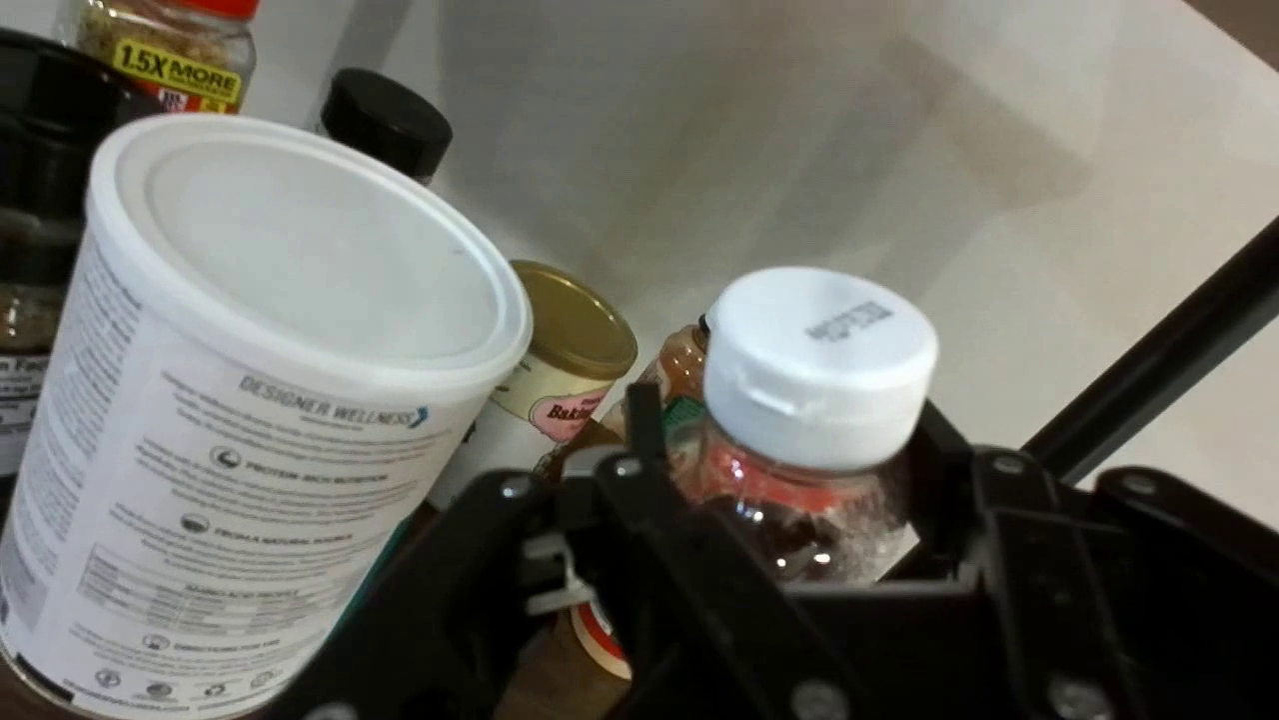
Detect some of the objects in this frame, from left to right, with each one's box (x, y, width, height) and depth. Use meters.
baking powder can: [0, 115, 533, 605], 0.150 m
spice jar with red lid: [55, 0, 205, 114], 0.281 m
jar with black lid: [317, 68, 137, 117], 0.315 m
baking powder can: [428, 261, 210, 248], 0.297 m

